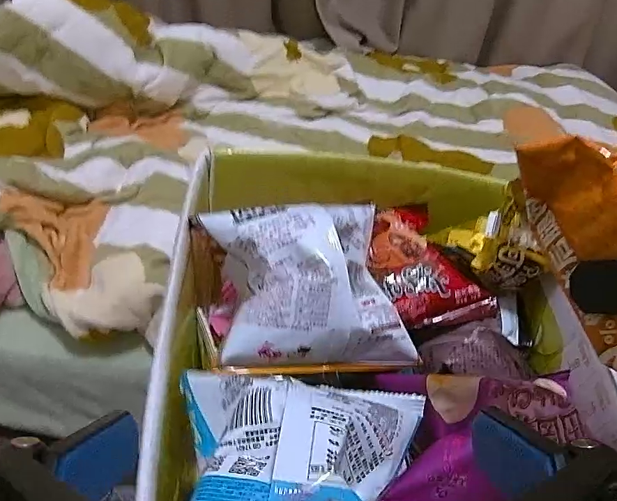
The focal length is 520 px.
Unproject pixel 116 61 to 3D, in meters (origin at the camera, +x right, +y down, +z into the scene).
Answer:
(-0.349, -0.351, 0.863)

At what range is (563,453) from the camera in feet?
0.305

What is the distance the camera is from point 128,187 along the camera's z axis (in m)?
0.739

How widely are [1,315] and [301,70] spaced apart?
80.6 centimetres

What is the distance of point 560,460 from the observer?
0.302 ft

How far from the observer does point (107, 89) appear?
890 mm

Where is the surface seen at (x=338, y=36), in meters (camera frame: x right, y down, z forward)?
(0.080, -0.572, 1.302)

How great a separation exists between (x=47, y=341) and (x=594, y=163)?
66.3 centimetres

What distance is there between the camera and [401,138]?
104.9cm

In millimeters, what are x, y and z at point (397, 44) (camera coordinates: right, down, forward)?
(261, -618, 1449)

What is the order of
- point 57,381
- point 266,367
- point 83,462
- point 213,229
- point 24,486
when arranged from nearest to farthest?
1. point 24,486
2. point 83,462
3. point 266,367
4. point 213,229
5. point 57,381

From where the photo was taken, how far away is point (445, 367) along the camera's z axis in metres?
0.316

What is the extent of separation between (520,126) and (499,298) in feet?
2.906

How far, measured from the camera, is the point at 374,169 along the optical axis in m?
0.392

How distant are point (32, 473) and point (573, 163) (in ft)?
0.595

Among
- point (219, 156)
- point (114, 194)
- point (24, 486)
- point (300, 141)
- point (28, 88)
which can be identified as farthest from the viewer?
point (300, 141)

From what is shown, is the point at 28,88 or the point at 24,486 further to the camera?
the point at 28,88

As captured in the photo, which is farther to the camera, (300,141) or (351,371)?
(300,141)

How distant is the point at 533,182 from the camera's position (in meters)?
0.175

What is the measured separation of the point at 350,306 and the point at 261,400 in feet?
0.250

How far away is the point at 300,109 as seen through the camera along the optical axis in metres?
1.075

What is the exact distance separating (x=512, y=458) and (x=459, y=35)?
156.5 centimetres

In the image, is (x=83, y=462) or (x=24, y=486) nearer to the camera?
(x=24, y=486)
